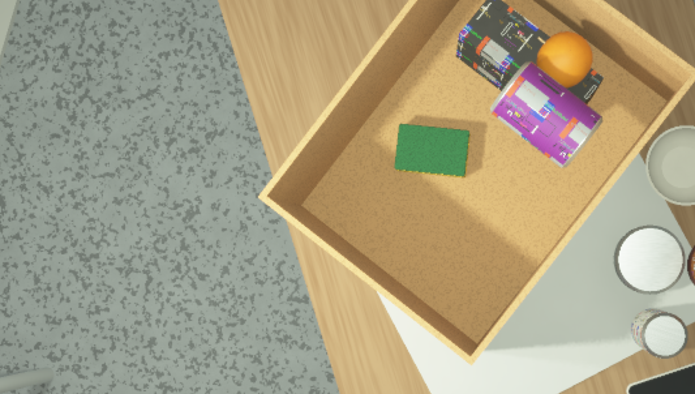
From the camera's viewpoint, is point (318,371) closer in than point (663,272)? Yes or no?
no
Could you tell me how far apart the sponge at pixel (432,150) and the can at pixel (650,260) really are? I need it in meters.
0.30 metres
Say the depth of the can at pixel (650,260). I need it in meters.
1.47 metres
